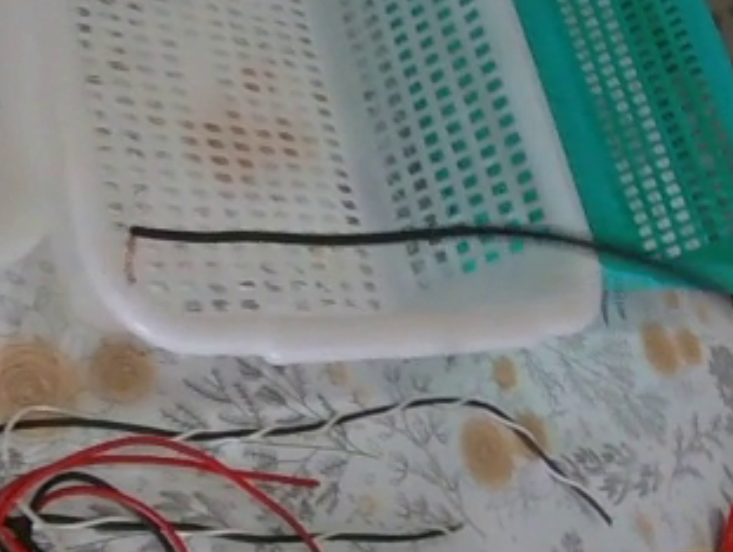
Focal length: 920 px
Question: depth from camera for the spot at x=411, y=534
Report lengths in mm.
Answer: Roughly 455mm.

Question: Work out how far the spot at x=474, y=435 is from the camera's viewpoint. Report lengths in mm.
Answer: Roughly 512mm.

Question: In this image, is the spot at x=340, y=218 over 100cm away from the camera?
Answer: No.

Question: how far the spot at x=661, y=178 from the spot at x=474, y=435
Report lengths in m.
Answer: Roughly 0.281m.

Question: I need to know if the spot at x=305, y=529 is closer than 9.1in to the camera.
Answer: No.

